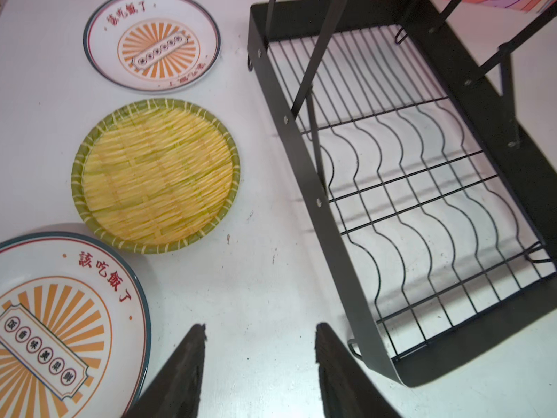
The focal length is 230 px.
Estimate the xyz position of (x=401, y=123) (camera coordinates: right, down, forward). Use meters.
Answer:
(0.177, -0.117, 0.355)

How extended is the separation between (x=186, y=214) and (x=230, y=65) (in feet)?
0.74

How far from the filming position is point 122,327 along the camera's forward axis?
21.2cm

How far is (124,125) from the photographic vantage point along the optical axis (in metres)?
0.26

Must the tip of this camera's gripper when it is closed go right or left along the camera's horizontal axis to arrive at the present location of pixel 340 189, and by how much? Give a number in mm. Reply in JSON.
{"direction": "right", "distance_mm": 86}

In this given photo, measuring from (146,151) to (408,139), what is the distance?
35.2 cm

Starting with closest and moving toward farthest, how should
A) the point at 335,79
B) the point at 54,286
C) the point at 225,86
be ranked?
the point at 54,286, the point at 225,86, the point at 335,79

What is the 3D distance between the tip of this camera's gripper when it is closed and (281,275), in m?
0.17

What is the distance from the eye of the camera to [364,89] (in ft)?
1.19

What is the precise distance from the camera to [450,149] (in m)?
0.35

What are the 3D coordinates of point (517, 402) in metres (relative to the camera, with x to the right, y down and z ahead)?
(0.255, 0.195, 0.276)

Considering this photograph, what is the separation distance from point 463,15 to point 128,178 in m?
0.67

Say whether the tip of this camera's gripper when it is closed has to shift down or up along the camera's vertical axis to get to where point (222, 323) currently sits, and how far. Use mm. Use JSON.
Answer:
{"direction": "down", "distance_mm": 61}

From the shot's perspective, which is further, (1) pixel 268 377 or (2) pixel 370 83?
(2) pixel 370 83

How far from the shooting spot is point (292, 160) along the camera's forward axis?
27.8cm

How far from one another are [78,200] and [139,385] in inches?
6.87

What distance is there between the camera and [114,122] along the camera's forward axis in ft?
0.85

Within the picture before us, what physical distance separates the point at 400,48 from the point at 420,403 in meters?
0.47

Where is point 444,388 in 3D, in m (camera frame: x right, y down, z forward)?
(0.174, 0.177, 0.264)

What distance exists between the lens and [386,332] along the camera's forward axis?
26.6 cm

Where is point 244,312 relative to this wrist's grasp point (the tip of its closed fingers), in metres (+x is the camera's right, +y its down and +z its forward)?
(-0.029, 0.053, 0.152)

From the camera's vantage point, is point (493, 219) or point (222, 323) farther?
point (493, 219)

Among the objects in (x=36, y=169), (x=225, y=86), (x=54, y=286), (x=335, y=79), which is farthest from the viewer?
(x=335, y=79)

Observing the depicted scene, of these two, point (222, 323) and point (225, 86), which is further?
point (225, 86)

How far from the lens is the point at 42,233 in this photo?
208 mm

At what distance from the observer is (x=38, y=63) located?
11.10 inches

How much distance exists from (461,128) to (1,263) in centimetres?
56.9
